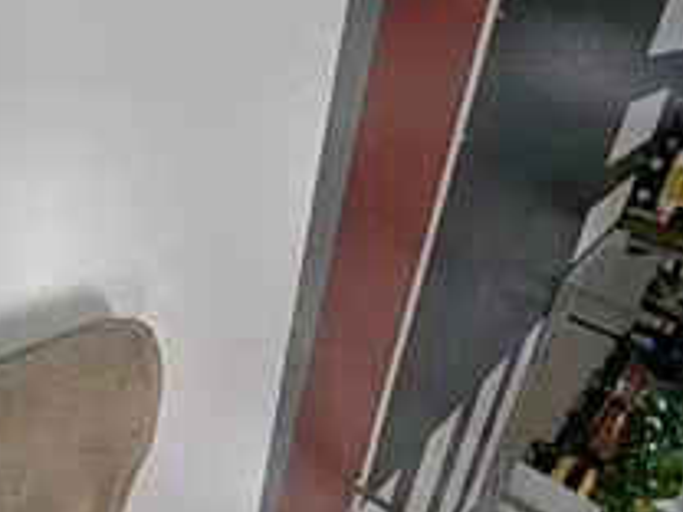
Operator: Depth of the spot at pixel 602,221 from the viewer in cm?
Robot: 689
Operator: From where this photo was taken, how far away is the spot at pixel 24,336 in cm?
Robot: 32
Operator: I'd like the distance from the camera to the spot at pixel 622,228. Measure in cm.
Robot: 763
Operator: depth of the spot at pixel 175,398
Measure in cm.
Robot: 45
